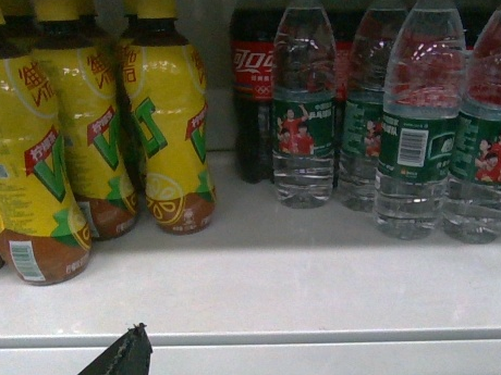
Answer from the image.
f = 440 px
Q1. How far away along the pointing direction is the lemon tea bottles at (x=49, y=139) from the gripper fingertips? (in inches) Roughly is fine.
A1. Estimated 9 in.

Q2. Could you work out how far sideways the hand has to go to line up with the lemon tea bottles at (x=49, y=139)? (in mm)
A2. Approximately 172 mm to the left.

